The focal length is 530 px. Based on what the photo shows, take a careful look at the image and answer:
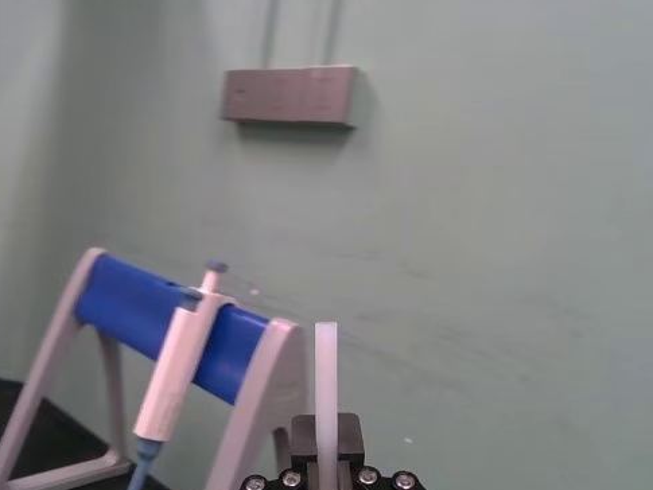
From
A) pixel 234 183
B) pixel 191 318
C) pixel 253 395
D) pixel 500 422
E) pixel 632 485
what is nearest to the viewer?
pixel 253 395

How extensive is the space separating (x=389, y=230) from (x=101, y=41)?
0.880 metres

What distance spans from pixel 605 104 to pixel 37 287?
1309mm

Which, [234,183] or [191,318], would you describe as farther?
[234,183]

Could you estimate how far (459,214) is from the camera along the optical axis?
72.2 cm

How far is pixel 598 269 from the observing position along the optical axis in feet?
2.069

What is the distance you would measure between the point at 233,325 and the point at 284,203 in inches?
19.12

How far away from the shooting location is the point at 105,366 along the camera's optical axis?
602mm

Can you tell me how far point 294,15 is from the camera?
2.917 ft

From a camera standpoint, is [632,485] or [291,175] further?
[291,175]

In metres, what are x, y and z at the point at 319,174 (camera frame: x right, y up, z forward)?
(-0.012, 0.113, 0.850)

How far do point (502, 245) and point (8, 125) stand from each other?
1401 mm

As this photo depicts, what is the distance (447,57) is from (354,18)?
0.577 ft

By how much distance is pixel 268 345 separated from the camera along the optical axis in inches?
15.24

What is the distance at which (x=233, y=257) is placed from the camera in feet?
3.095

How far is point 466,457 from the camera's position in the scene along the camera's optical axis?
704 mm

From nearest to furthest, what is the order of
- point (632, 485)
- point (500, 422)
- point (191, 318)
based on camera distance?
1. point (191, 318)
2. point (632, 485)
3. point (500, 422)

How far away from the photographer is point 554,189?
659mm

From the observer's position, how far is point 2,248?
1440mm

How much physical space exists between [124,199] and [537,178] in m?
0.838

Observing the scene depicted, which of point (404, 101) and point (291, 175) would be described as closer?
point (404, 101)

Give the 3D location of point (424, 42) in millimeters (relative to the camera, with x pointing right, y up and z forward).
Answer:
(139, 288, 758)

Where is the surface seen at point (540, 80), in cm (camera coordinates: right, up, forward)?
(26.6, 20.6, 67.2)
